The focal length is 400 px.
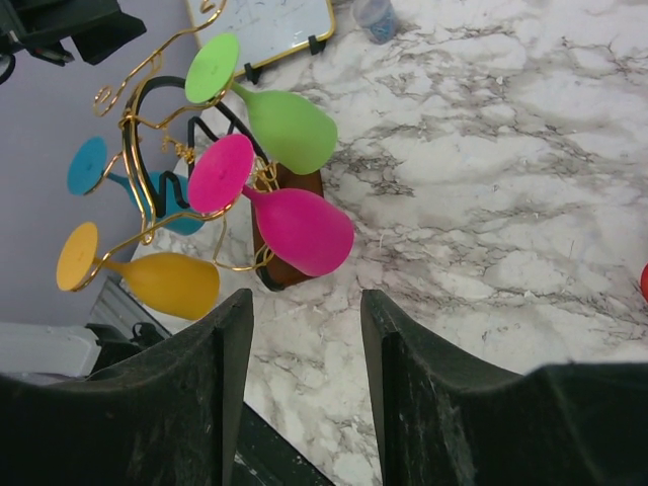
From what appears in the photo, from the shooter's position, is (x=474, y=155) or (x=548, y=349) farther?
(x=474, y=155)

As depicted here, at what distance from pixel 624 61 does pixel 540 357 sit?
34.5 cm

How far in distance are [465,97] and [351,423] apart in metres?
0.453

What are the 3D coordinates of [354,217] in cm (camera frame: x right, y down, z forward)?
(4.2, -4.0, 57.9)

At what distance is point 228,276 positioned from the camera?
0.683 meters

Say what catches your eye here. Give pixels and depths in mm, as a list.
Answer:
- whiteboard (268, 25): 718 mm

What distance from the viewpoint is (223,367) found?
0.098 metres

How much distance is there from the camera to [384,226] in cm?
54.9

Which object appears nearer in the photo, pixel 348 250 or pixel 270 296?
pixel 348 250

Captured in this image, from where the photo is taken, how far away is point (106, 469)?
52mm

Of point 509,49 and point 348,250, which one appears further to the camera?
point 509,49

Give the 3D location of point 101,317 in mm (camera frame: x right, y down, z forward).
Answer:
(-483, 156, 852)

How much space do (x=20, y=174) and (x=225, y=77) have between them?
1.798 ft

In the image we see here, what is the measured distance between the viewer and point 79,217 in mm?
787

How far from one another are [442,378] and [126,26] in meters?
0.471

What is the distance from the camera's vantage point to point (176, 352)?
0.086 meters

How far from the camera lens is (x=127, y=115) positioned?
1.335ft

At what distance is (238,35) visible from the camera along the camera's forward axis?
2.468 ft
